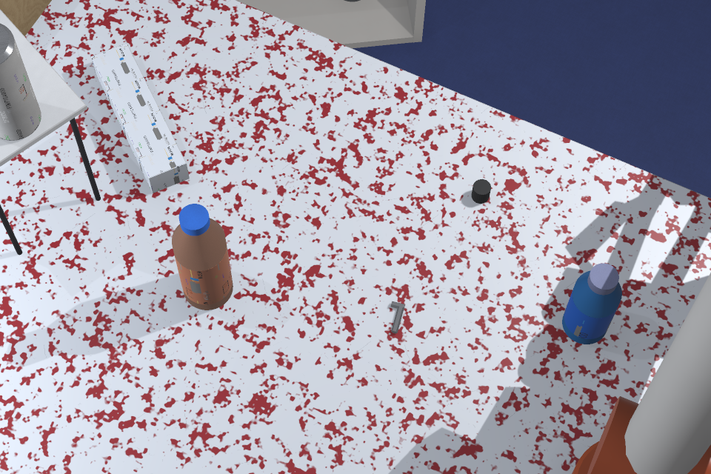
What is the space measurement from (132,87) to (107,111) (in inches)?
2.01

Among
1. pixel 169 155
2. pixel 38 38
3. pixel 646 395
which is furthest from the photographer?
pixel 38 38

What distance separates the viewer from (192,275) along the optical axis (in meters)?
1.394

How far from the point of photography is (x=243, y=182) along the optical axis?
1546 mm

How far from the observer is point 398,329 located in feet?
4.790

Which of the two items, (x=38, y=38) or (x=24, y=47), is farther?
(x=38, y=38)

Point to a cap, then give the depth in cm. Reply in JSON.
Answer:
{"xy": [481, 191], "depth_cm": 152.0}

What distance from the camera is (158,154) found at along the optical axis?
4.986ft

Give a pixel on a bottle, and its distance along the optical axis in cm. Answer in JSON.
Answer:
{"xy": [202, 258], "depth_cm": 136.5}

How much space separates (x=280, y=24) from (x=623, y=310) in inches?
21.57

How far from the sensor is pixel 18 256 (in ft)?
4.917

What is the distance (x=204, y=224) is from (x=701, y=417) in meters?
0.521

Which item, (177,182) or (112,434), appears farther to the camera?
(177,182)

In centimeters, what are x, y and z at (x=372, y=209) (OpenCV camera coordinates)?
(1.9, -3.2, 153.2)

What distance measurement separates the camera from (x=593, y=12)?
2653mm

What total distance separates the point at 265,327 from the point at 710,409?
545 mm

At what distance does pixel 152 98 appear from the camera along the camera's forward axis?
1554mm

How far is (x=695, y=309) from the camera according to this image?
40.08 inches

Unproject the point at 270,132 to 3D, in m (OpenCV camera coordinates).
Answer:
(-0.100, -0.123, 1.577)
